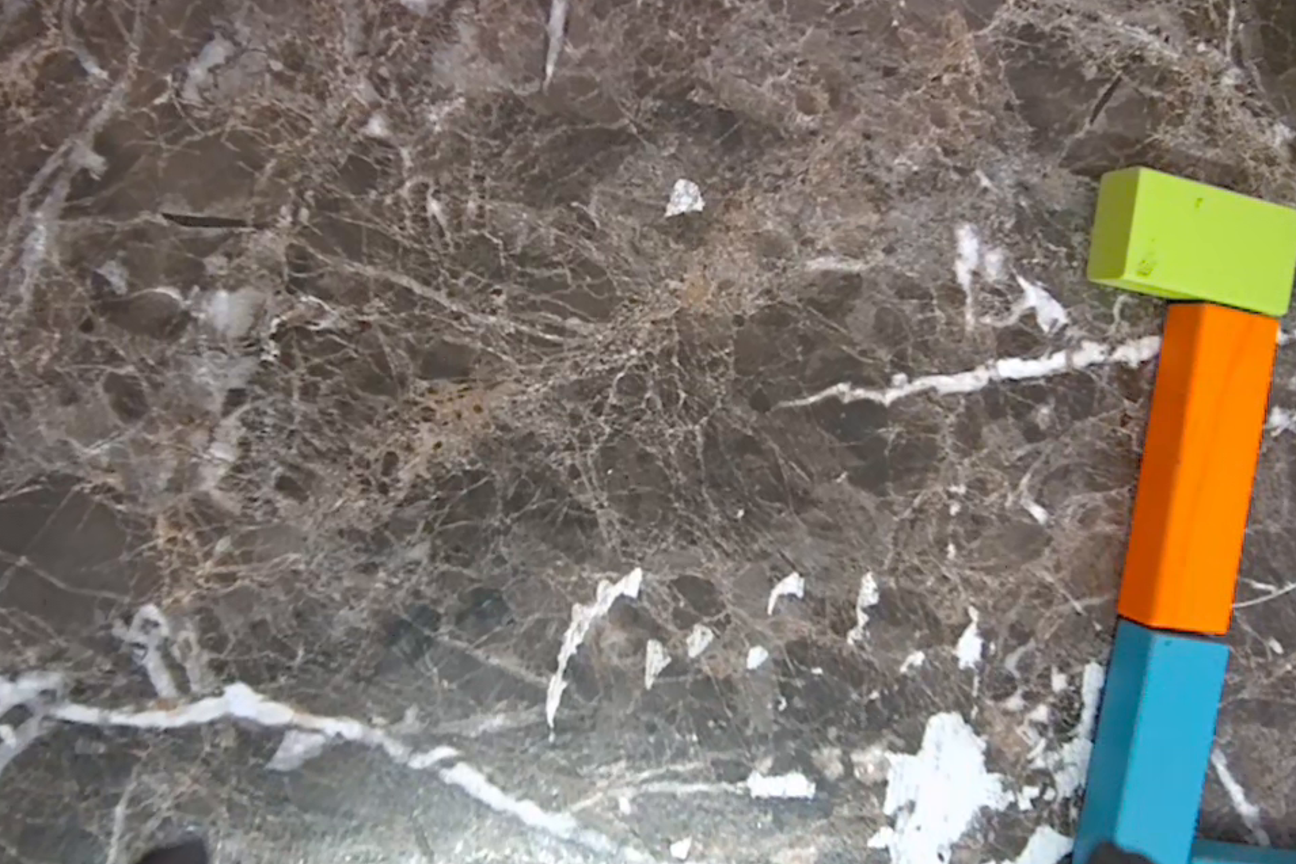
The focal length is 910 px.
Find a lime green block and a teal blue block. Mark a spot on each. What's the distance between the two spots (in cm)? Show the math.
Lime green block: at (1190, 243), depth ≈ 26.0 cm
Teal blue block: at (1163, 673), depth ≈ 26.7 cm
Difference in the image plane ≈ 11.7 cm
Depth difference = 26.7 - 26.0 = 0.7 cm
Straight-line distance = √(difference in the image plane² + depth difference²) = √(11.7² + 0.7²) = 11.7 cm
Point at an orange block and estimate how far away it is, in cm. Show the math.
Position in the image: (1217, 357)
Opposite edges: (1171, 631), (1225, 308)
Size in the image = √((1225 - 1171)² + (631 - 308)²) = 327 px
Physical size ≈ 9.0 cm
Depth = focal length · physical size / size in the image = 910 · 9.0 / 327 = 25.0 cm
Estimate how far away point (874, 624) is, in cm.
25.6
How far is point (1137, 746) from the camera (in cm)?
26.6
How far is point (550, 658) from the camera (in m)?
0.232
